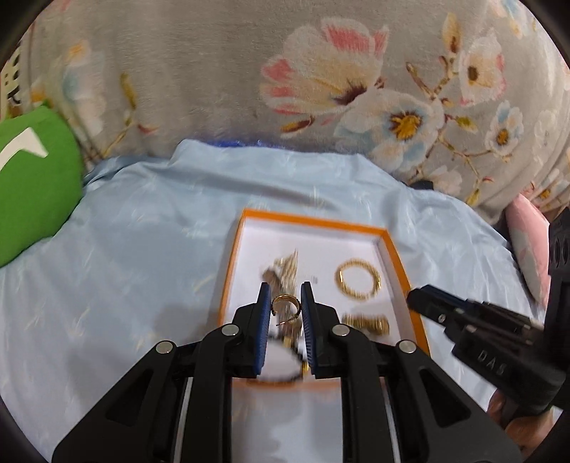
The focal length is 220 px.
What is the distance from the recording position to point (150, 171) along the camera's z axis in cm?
29.9

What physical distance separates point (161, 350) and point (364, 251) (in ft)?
0.92

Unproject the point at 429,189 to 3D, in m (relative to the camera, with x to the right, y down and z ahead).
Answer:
(0.351, -0.102, 0.442)

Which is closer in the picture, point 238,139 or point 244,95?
point 244,95

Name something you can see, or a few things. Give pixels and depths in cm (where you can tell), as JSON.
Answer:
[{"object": "orange-rimmed white tray", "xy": [388, 242], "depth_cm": 28.4}, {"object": "floral grey blanket", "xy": [285, 89], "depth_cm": 27.6}, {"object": "green cushion", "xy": [32, 178]}, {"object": "gold hoop earring", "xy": [285, 308]}, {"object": "gold cuff bracelet", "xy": [358, 280]}]

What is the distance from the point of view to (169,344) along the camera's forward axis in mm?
67

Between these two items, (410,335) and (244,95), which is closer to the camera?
(410,335)

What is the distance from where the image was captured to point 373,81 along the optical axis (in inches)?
10.27

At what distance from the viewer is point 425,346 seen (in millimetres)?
169

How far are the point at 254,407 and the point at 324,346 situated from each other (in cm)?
12.8

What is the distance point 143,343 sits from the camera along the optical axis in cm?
15.2

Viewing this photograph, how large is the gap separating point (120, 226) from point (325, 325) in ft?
0.94

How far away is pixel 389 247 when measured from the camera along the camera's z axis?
0.28 meters

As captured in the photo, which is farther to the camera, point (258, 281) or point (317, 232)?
point (317, 232)

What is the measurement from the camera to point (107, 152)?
0.976ft

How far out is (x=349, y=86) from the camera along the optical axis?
0.27 m

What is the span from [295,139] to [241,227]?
0.19 metres

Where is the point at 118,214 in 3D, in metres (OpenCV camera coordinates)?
(-0.239, -0.024, 0.247)
